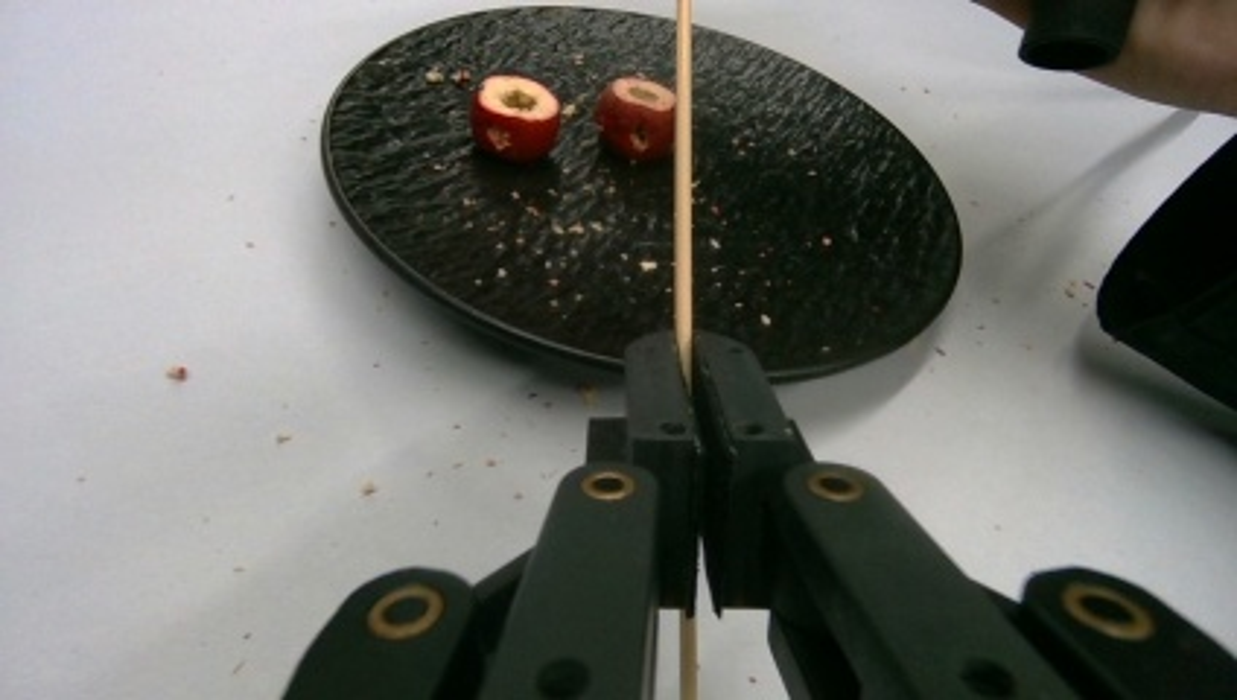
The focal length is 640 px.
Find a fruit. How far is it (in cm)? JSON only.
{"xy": [517, 118], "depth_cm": 19.9}
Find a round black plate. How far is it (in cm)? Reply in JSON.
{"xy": [535, 243], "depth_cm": 18.4}
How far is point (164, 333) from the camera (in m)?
0.156
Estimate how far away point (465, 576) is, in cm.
13.0
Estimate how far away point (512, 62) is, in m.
0.248
